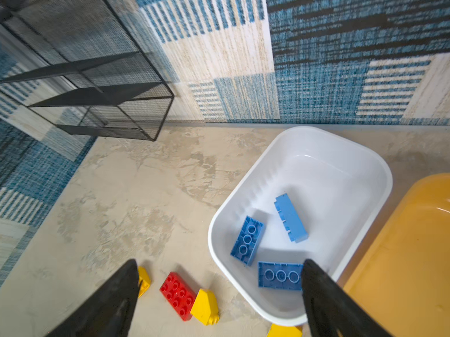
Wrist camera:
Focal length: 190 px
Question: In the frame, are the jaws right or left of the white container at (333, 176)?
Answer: left

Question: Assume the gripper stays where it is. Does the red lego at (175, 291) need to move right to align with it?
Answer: Yes.

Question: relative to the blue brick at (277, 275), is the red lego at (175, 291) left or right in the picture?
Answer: left

